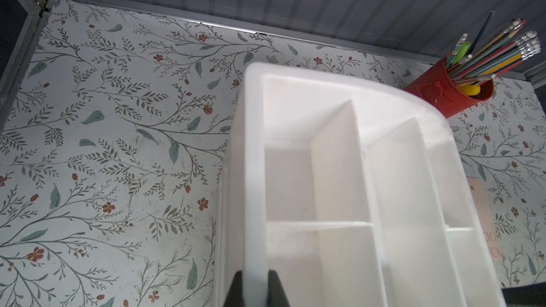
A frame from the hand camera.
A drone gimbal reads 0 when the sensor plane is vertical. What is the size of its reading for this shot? 65 degrees
